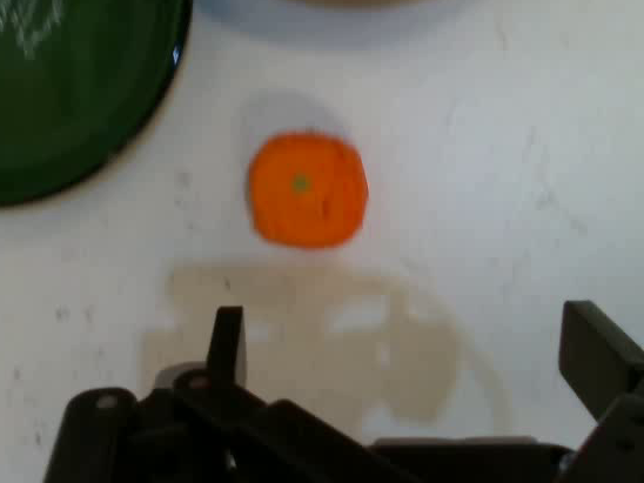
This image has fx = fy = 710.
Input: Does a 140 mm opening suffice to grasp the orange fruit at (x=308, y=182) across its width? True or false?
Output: true
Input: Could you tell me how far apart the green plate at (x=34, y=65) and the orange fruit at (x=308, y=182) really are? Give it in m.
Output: ~0.168 m
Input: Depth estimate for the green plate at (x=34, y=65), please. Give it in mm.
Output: ~391 mm
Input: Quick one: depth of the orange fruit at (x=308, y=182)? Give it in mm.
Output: ~344 mm
